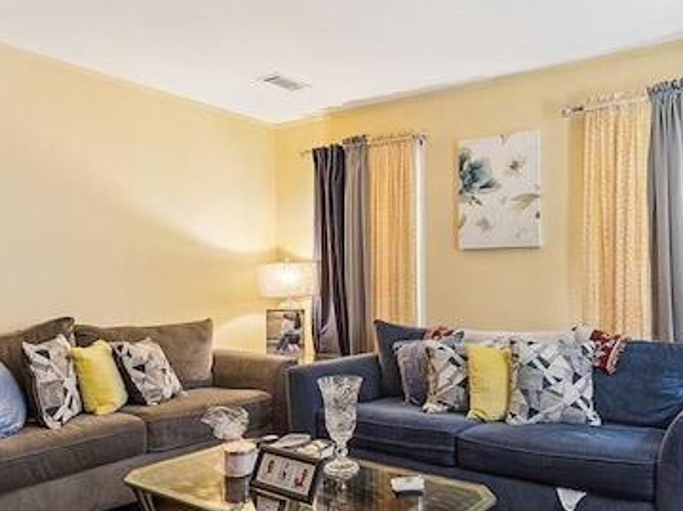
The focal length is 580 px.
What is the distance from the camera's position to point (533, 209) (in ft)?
11.2

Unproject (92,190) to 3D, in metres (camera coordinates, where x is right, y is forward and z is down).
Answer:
(-1.46, 3.83, -0.37)

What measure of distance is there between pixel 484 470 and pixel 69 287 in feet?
8.61

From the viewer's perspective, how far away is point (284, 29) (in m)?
3.08

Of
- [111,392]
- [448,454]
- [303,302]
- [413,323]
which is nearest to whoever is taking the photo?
[448,454]

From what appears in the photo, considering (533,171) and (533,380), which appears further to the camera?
(533,171)

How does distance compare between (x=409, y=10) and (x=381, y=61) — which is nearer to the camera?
(x=409, y=10)

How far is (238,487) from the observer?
6.53 ft

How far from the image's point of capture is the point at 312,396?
316cm

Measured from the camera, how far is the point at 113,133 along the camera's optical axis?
3943mm

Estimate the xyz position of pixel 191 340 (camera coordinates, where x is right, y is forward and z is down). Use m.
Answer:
(-0.92, 3.86, 0.55)

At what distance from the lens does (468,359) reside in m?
2.84

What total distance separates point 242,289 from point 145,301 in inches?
31.8

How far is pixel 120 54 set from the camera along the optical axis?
11.6ft

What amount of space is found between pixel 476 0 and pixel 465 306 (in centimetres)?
185

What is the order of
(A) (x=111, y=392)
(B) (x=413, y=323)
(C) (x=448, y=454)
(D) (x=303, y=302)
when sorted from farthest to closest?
(D) (x=303, y=302), (B) (x=413, y=323), (A) (x=111, y=392), (C) (x=448, y=454)

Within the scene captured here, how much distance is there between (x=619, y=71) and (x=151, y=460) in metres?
3.24

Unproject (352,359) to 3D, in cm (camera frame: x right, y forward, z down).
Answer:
(8, 343, 62)

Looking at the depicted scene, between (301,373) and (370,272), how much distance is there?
3.87ft

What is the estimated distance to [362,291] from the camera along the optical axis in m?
4.19

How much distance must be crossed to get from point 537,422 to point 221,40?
2504mm

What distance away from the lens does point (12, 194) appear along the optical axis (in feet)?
11.5

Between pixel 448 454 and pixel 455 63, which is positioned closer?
pixel 448 454
